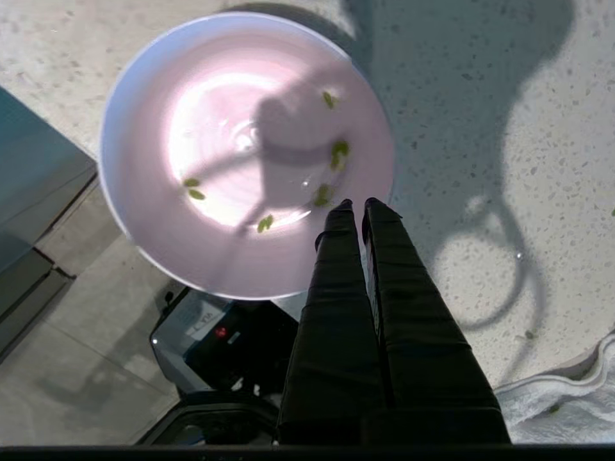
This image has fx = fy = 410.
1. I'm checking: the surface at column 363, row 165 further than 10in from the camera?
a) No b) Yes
a)
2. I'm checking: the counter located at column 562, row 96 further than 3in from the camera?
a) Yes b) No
a)
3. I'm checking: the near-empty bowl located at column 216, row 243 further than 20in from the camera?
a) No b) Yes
a)
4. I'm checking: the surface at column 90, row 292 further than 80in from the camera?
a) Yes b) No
b)
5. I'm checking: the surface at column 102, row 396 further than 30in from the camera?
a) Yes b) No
a)
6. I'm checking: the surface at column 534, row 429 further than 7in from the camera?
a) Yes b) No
a)
